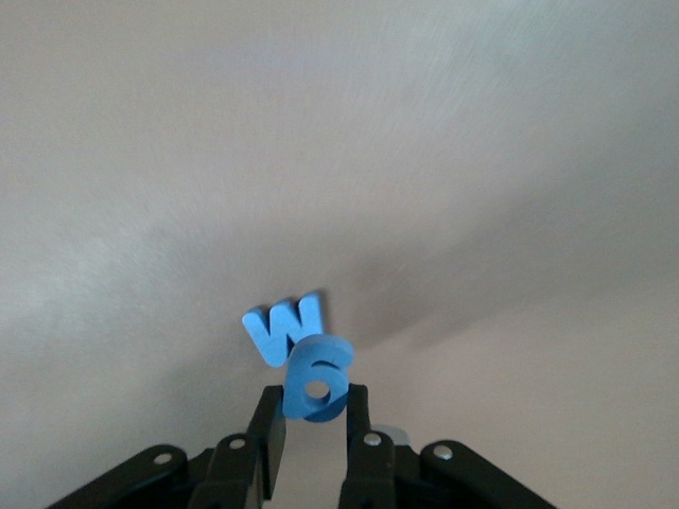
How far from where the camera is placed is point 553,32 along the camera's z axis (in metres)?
0.18

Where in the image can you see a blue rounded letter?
(316,381)

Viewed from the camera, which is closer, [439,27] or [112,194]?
[439,27]

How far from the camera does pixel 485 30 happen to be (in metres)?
0.18

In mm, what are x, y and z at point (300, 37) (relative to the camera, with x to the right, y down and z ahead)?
(-18, -98, 184)

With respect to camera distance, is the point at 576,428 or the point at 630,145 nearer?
the point at 630,145

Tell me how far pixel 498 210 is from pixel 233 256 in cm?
13.2

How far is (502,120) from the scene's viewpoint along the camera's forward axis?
0.620 ft

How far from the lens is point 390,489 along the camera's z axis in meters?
0.09

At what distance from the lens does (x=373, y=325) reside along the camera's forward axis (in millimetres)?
213

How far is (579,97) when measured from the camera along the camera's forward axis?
0.609 feet

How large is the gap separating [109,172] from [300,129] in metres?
0.10

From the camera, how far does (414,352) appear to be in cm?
21.6

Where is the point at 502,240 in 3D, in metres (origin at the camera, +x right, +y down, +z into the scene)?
(0.079, -0.008, 0.201)

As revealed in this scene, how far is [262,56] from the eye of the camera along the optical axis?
186 mm

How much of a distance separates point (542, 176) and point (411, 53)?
8.4 cm

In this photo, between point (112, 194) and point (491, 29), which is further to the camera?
point (112, 194)

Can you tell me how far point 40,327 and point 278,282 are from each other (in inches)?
5.22
